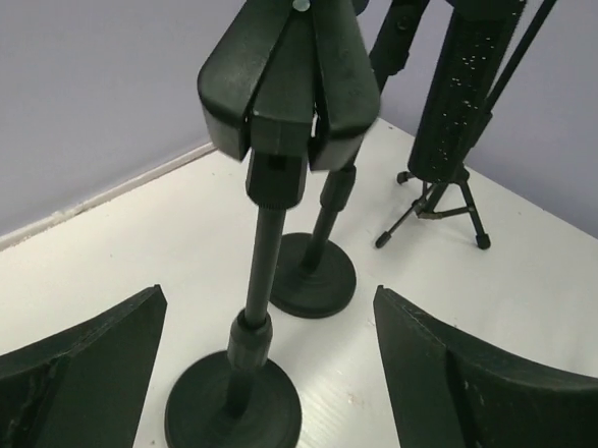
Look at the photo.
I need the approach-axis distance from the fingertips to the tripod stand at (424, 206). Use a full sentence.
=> Only counting the approach direction, the tripod stand at (424, 206) is forward of the fingertip plane by 29.4 cm.
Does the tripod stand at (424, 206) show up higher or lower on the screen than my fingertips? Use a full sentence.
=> The tripod stand at (424, 206) is higher in the image.
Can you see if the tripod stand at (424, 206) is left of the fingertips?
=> No.
